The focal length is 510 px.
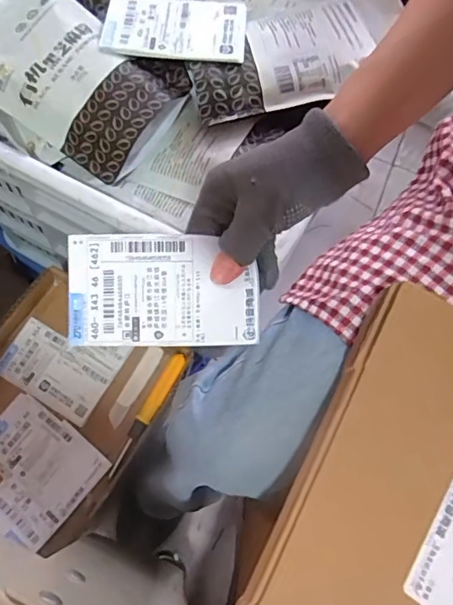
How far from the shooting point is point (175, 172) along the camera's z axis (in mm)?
483

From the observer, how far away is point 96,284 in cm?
34.6

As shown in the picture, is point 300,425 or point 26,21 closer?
point 300,425

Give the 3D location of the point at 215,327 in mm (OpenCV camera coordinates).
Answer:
(-8, 17, 354)

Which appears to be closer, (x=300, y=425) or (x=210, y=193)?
(x=210, y=193)

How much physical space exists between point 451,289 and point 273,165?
6.67 inches

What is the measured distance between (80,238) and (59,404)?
1.036 feet

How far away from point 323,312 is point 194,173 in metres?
0.182

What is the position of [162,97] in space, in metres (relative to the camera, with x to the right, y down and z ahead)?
(-0.059, -0.186, 0.458)

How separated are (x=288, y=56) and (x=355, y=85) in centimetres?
19.3

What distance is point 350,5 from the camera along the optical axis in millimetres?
527

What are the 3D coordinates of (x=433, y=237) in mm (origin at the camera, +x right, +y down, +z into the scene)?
(154, -50, 410)

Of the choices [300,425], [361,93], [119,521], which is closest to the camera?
[361,93]

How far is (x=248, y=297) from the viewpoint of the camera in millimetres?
357

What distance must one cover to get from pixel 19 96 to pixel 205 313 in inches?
11.64

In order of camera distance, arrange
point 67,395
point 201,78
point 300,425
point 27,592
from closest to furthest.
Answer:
point 27,592 → point 300,425 → point 201,78 → point 67,395

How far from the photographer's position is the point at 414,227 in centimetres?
42.4

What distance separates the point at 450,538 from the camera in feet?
1.023

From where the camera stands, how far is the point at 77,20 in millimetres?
476

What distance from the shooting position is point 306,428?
371 millimetres

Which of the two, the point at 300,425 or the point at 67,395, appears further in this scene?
the point at 67,395

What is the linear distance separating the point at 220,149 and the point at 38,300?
305 millimetres

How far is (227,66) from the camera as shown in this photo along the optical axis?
47.6 centimetres
